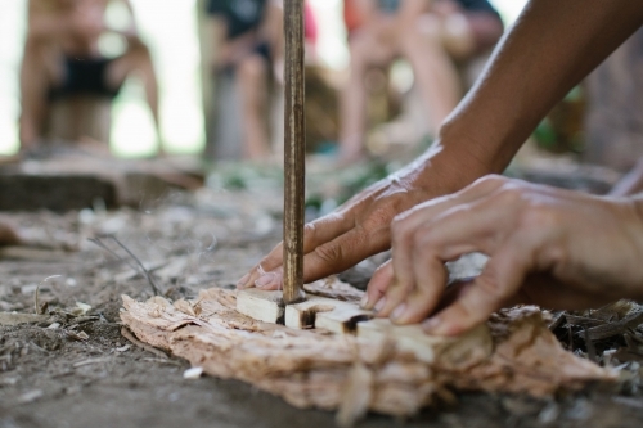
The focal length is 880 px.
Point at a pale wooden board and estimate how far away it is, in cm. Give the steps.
Location: (360, 324)
Opposite edges: (237, 298), (489, 352)
Span in pixels = sqrt((489 - 237)^2 + (352 - 298)^2) = 258 px
True span: about 20.0 cm
Distance = focal length * true span / span in pixels = 880 * 20.0 / 258 = 68.2 cm
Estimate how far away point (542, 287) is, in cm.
67.7
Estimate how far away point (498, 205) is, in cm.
62.4
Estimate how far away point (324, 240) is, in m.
0.822
